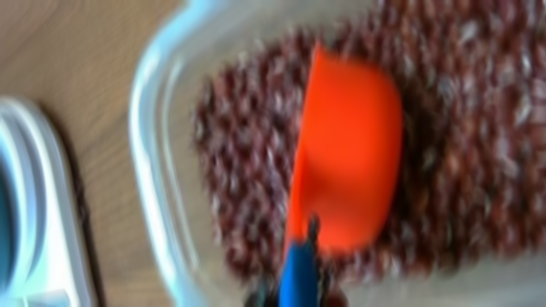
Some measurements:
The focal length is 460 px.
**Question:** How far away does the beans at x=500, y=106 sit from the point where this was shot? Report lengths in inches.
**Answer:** 5 inches

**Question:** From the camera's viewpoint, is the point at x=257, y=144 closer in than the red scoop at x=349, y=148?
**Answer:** no

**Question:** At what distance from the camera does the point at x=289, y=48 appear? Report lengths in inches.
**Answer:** 7 inches

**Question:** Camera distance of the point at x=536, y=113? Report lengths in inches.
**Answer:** 5 inches

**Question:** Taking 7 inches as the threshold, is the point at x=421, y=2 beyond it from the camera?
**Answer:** no

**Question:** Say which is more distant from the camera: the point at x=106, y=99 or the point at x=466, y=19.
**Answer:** the point at x=106, y=99

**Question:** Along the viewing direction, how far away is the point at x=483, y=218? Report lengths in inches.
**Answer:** 5 inches

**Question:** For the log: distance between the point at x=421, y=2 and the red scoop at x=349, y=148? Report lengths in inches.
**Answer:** 2 inches

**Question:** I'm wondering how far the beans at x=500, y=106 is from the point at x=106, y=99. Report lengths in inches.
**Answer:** 11 inches

